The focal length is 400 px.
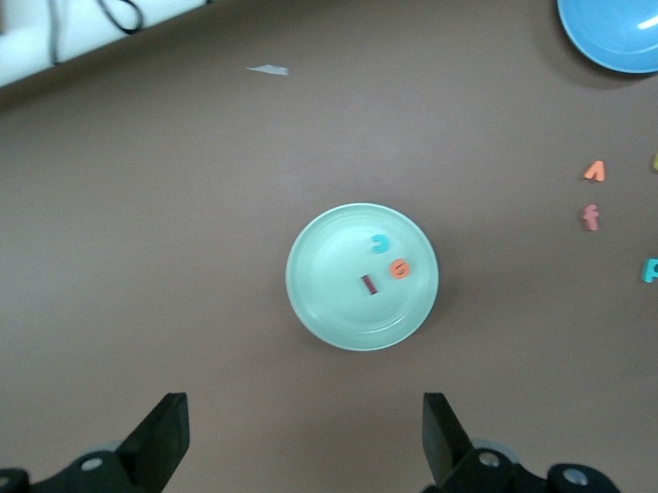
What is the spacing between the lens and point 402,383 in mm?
563

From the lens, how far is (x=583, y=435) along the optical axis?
0.551 metres

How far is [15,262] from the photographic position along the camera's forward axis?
589mm

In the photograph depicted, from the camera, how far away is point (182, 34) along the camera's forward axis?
52.5 cm

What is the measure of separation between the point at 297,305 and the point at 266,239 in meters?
0.100

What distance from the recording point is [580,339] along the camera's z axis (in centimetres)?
53.4

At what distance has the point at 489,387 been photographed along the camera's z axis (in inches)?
21.78

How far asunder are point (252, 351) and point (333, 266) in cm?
17.5

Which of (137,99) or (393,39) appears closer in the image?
(393,39)

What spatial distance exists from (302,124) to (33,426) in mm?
628

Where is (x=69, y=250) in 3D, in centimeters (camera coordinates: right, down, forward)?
(-38.5, -0.1, 57.9)

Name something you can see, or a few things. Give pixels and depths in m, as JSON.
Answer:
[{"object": "green plate", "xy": [320, 307], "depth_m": 0.547}]

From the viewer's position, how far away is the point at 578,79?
49.3cm

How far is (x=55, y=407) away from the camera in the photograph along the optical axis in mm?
616

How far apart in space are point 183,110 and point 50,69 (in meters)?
0.197

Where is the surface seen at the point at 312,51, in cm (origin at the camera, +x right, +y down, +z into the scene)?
(-2.6, -25.9, 51.4)

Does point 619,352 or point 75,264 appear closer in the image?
point 619,352

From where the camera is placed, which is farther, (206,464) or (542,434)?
(206,464)
